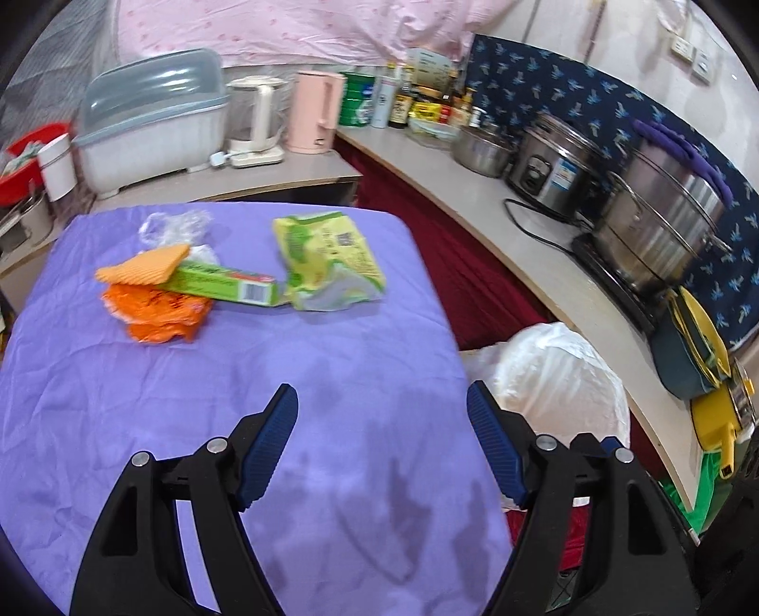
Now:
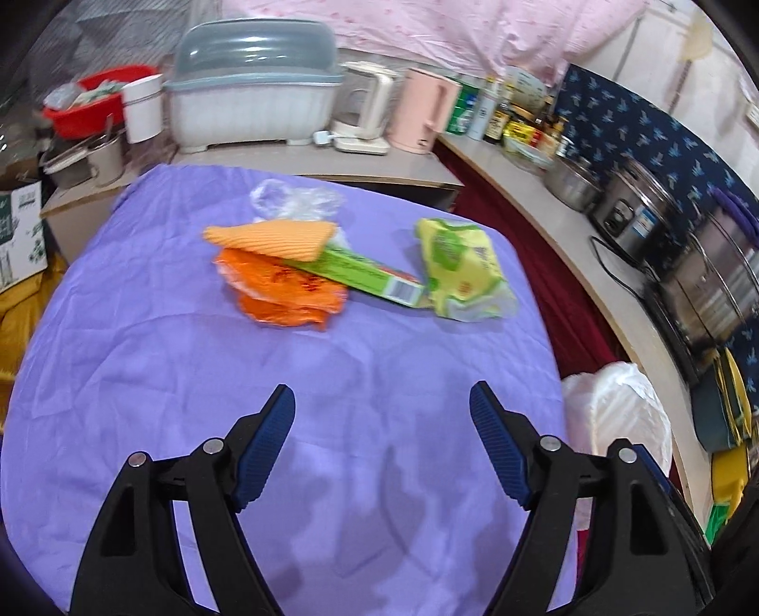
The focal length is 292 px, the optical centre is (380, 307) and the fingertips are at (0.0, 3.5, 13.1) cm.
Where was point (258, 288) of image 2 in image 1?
[133, 314]
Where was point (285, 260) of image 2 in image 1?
[157, 285]
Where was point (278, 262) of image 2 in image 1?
[153, 288]
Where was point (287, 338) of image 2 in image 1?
[164, 353]
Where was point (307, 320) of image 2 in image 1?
[174, 334]
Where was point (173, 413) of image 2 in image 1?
[87, 426]
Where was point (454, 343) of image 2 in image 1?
[317, 335]
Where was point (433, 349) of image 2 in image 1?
[295, 344]
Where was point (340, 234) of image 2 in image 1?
[206, 251]
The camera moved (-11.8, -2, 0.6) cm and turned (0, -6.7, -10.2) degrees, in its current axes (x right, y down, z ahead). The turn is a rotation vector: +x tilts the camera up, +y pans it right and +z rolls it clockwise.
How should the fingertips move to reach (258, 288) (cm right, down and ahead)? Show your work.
Match in image 1: (133, 314)
Lens distortion: too large to triangulate
Depth ≈ 24.5 cm
Right of the camera ≈ -10.9 cm
Down from the camera ≈ -1.7 cm
Offset = (right, down, depth) - fingertips = (-10.9, -1.7, 24.5) - (0.0, 3.5, 13.1) = (-10.9, -5.2, 11.4) cm
Between the fingers? no
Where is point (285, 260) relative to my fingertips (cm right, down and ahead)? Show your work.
Match in image 1: (157, 285)
Lens distortion: too large to triangulate
Depth ≈ 28.4 cm
Right of the camera ≈ -9.7 cm
Down from the camera ≈ -4.8 cm
Offset = (right, down, depth) - fingertips = (-9.7, -4.8, 28.4) - (0.0, 3.5, 13.1) = (-9.7, -8.3, 15.3) cm
Between the fingers? no
